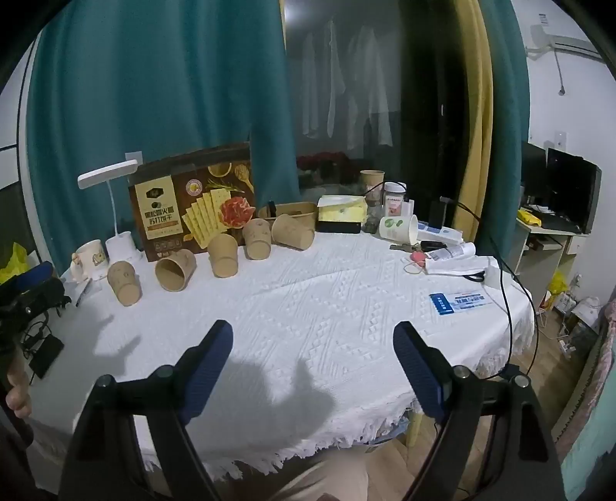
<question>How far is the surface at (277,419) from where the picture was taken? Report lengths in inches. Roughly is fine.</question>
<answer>Roughly 8 inches.</answer>
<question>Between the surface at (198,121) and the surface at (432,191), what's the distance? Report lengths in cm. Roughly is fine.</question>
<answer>Roughly 106 centimeters.</answer>
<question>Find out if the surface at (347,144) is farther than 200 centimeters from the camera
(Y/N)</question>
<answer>N.</answer>
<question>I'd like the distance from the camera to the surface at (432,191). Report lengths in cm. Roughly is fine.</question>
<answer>Roughly 105 centimeters.</answer>
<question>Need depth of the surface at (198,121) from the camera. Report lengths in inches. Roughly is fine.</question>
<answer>Roughly 21 inches.</answer>
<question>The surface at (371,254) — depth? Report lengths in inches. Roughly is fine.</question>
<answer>Roughly 21 inches.</answer>
